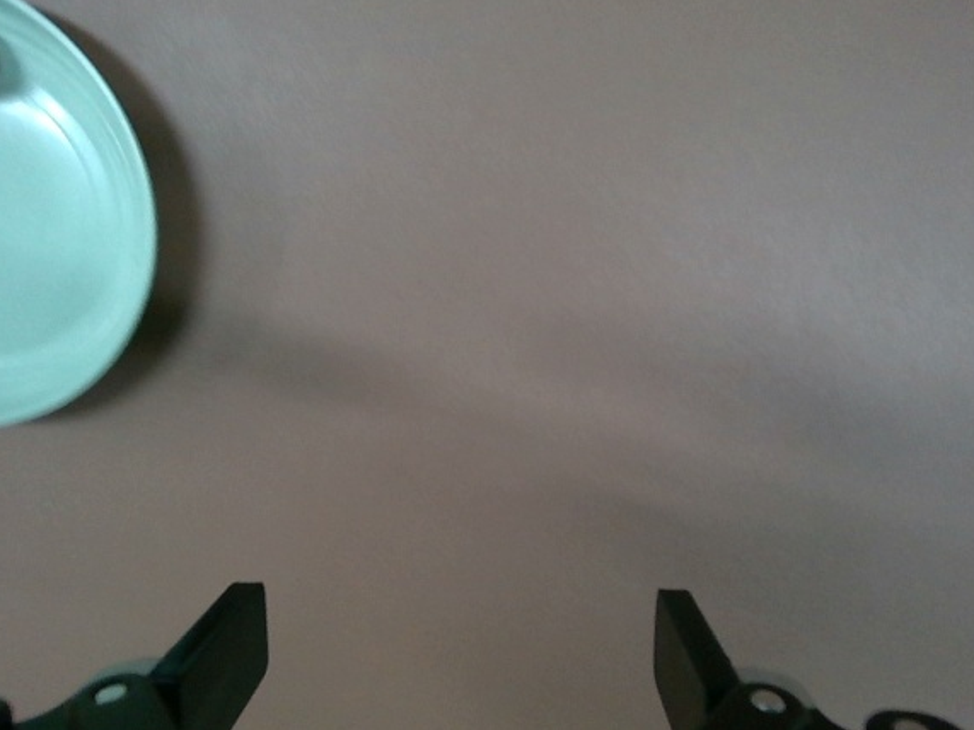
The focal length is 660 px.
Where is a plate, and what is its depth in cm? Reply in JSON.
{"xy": [52, 193], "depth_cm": 30.4}
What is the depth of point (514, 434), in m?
0.340
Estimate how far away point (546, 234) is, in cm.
31.8
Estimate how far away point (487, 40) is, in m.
0.297
